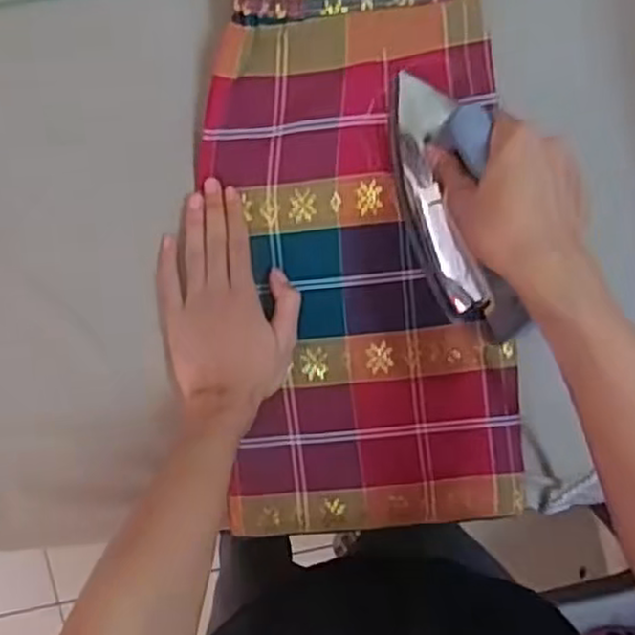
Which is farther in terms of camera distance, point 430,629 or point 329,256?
point 329,256

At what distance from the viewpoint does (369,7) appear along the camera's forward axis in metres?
0.60

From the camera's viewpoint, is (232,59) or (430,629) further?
(232,59)

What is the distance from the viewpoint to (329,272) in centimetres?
61.9

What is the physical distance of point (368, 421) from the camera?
0.62 metres

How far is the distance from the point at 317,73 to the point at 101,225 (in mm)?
225

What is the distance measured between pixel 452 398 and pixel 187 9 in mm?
402

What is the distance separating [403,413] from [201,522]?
9.31 inches

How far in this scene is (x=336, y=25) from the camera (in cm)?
60.6

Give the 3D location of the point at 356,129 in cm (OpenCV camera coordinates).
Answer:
(2.4, -15.6, 61.6)

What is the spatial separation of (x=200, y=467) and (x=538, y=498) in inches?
12.86

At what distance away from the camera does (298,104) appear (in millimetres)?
614

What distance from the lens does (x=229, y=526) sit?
1.989 ft

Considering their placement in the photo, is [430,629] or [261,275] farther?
[261,275]

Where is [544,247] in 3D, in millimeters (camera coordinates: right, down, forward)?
(135, -42, 478)

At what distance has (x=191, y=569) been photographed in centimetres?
41.2

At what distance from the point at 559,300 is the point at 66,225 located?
15.93 inches

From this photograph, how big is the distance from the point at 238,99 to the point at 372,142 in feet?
0.39

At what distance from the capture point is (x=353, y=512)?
61.3cm

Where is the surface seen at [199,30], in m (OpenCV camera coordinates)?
(-0.108, -0.243, 0.607)

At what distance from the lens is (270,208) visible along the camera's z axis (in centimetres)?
61.0
